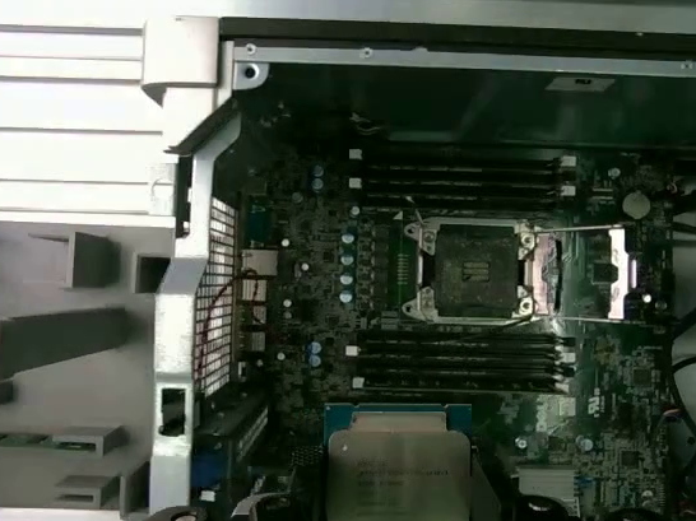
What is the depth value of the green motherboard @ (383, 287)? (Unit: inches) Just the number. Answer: 14.0
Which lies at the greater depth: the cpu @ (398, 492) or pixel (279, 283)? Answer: pixel (279, 283)
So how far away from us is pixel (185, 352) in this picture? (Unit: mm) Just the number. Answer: 211
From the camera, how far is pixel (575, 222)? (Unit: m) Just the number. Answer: 0.358
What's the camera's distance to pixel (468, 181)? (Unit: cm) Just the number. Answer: 36.0
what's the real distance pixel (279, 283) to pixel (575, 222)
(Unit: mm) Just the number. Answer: 216
